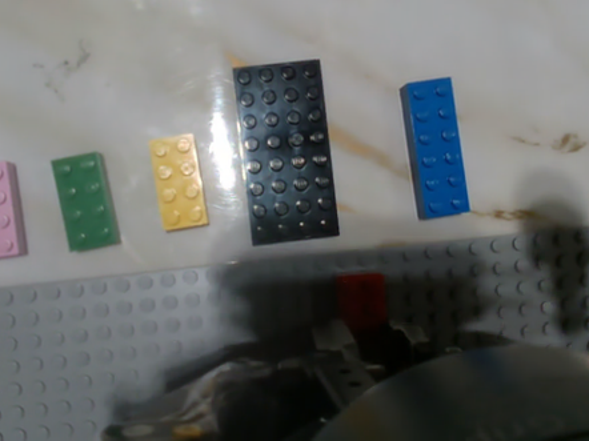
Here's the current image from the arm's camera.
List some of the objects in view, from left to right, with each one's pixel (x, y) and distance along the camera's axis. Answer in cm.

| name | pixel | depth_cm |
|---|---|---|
| green lego brick | [85, 199] | 20.7 |
| yellow lego brick | [179, 184] | 21.0 |
| black lego brick | [285, 149] | 21.7 |
| blue lego brick | [437, 171] | 21.4 |

